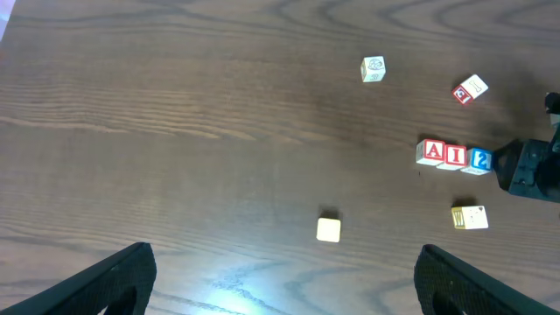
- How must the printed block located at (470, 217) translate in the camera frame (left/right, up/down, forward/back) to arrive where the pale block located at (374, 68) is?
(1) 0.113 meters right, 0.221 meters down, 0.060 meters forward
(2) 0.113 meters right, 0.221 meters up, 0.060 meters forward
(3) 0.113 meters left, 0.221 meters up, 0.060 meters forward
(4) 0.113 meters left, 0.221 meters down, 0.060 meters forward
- (3) 0.113 meters left, 0.221 meters up, 0.060 meters forward
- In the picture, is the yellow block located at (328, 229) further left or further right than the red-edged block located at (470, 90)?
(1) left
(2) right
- (1) left
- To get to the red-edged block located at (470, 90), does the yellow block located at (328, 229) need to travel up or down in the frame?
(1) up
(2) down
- (1) up
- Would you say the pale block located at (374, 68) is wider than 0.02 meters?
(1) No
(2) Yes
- (2) Yes
